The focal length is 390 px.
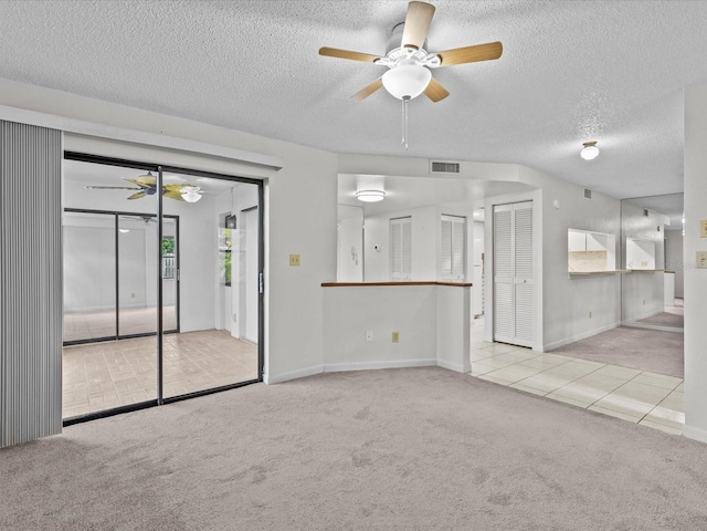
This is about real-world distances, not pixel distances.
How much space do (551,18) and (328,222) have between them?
2713mm

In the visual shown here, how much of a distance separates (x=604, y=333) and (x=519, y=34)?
603 centimetres

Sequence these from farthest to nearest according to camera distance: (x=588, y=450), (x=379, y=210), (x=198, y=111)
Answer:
(x=379, y=210), (x=198, y=111), (x=588, y=450)

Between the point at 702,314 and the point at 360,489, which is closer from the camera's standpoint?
the point at 360,489

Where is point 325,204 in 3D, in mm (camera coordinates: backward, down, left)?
(-4141, -655, 301)

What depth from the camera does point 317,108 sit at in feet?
9.79

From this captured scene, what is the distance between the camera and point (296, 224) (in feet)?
12.9

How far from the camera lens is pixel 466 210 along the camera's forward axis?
721 centimetres

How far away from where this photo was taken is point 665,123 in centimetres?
328

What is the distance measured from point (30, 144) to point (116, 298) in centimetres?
354

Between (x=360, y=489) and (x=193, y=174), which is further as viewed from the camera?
(x=193, y=174)

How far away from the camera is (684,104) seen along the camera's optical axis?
108 inches

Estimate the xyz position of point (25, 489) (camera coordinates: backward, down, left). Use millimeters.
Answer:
(-2029, 1172, 1716)

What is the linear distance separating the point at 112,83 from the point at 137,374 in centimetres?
287

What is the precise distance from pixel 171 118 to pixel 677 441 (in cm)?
437

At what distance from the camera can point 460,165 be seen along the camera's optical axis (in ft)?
15.0

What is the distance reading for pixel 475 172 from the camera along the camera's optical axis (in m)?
4.61

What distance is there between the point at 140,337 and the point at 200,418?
332 cm

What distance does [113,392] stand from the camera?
354 centimetres

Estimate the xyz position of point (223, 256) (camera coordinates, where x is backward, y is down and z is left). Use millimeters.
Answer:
(-4891, -119, 1639)

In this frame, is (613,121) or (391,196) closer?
(613,121)

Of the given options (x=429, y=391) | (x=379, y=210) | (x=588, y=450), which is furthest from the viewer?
(x=379, y=210)

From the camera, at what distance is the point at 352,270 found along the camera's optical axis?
8.16 metres
